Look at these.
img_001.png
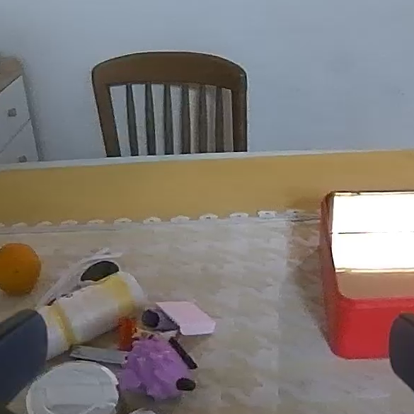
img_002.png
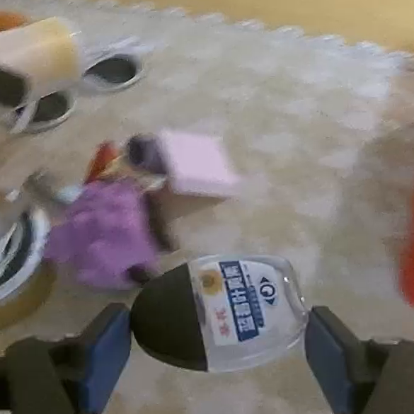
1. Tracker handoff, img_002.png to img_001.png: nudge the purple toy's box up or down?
Down.
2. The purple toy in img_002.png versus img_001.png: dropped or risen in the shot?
Risen.
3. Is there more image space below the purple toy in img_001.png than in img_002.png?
No.
